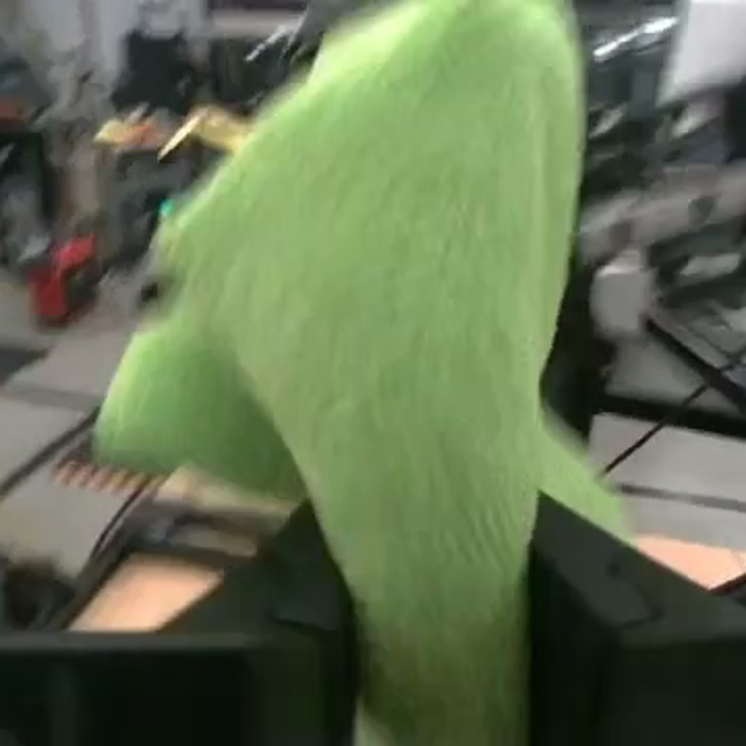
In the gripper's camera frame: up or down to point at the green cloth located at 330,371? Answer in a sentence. Go up.
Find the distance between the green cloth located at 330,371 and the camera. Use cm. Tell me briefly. Looks like 7.6 centimeters.
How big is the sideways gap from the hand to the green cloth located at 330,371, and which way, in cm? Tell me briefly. Roughly 1.4 centimeters left for the green cloth located at 330,371.
